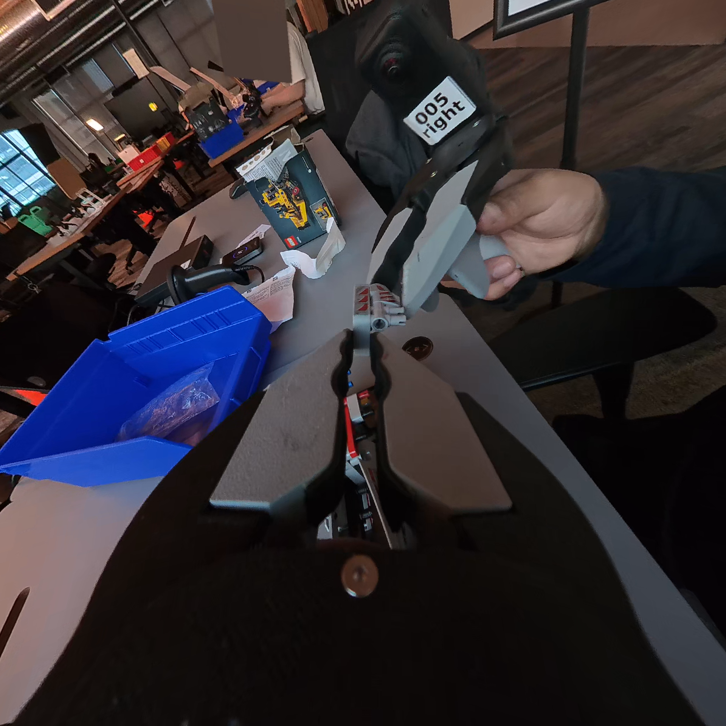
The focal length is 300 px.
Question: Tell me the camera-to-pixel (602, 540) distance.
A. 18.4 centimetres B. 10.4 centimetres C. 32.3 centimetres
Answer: A

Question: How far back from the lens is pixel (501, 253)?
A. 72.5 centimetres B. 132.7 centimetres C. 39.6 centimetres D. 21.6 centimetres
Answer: D

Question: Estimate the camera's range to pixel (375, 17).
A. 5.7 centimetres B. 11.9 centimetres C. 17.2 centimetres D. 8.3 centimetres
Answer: C

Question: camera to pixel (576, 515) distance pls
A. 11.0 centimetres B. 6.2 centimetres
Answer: B

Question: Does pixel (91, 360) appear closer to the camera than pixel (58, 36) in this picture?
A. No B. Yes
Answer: B

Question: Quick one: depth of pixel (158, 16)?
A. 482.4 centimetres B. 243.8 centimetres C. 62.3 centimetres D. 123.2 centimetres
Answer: A

